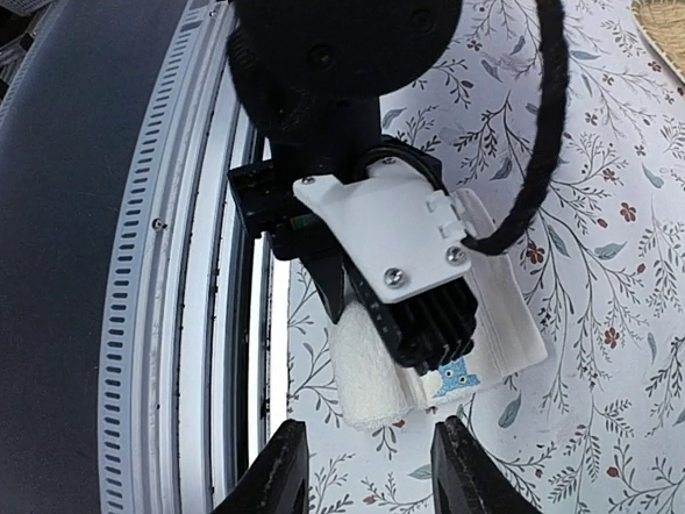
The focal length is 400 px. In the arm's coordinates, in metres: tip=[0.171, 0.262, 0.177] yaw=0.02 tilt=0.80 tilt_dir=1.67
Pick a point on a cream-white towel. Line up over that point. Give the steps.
Cream-white towel: at (379, 391)
Spot straight below the gripper: (391, 401)
Gap right in the image ≈ -0.006 m
Gap up in the image ≈ 0.007 m
Image right, in the arm's axes = (cos(yaw), sin(yaw)) = (cos(0.02), sin(0.02)) = (1.000, 0.020)
Image up, in the arm's axes = (-sin(yaw), cos(yaw)) = (-0.020, 1.000)
Move = gap right × image right + gap up × image up = -0.006 × (1.000, 0.020) + 0.007 × (-0.020, 1.000) = (-0.006, 0.007) m
New position = tip + move = (0.171, 0.262) + (-0.006, 0.007) = (0.165, 0.269) m
Distance to move = √((-0.006)² + 0.007²) = 0.009 m
Lined up before moving (within 0.02 m)? 0.009 < 0.02, so yes
